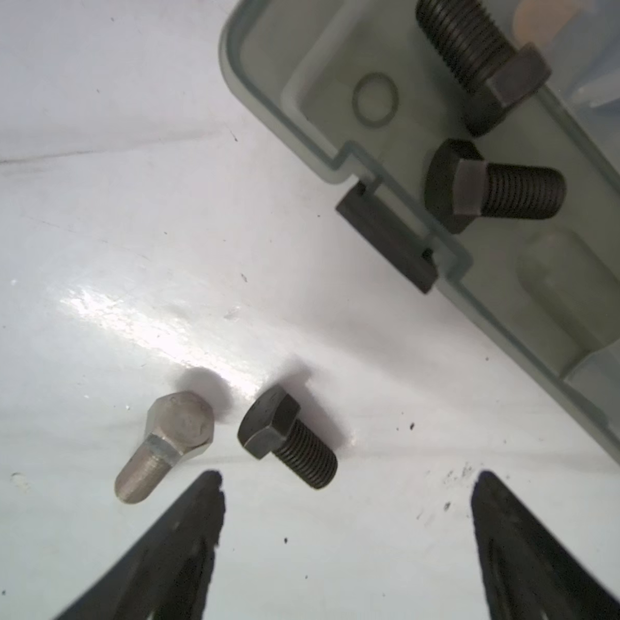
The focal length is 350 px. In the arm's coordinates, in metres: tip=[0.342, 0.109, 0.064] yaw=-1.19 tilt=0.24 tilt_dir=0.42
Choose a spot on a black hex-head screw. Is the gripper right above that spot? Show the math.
Black hex-head screw: pixel (272, 429)
Spot straight below the gripper: (349, 397)
Error right in the image ~ -0.027 m
Error up in the image ~ 0.000 m
Image right, in the arm's axes = (cos(yaw), sin(yaw)) = (cos(-1.19), sin(-1.19)) = (0.372, -0.928)
Image up, in the arm's axes = (-sin(yaw), cos(yaw)) = (0.928, 0.372)
Move = error right * image right + error up * image up = -0.027 * (0.372, -0.928) + 0.000 * (0.928, 0.372) = (-0.010, 0.025) m
New position = tip + move = (0.342, 0.109) + (-0.010, 0.025) = (0.332, 0.134) m
Distance to move = sqrt((-0.010)**2 + 0.025**2) = 0.027 m
Lined up (within 0.02 m)? 0.027 >= 0.02, so no
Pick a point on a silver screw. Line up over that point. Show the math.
Silver screw: pixel (179, 414)
Spot straight below the gripper: (349, 397)
Error right in the image ~ -0.066 m
Error up in the image ~ -0.001 m
Image right, in the arm's axes = (cos(yaw), sin(yaw)) = (cos(-1.19), sin(-1.19)) = (0.372, -0.928)
Image up, in the arm's axes = (-sin(yaw), cos(yaw)) = (0.928, 0.372)
Move = error right * image right + error up * image up = -0.066 * (0.372, -0.928) + (-0.001) * (0.928, 0.372) = (-0.025, 0.061) m
New position = tip + move = (0.342, 0.109) + (-0.025, 0.061) = (0.317, 0.170) m
Distance to move = sqrt((-0.025)**2 + 0.061**2) = 0.066 m
Lined up before the move (within 0.02 m)? 0.066 >= 0.02, so no
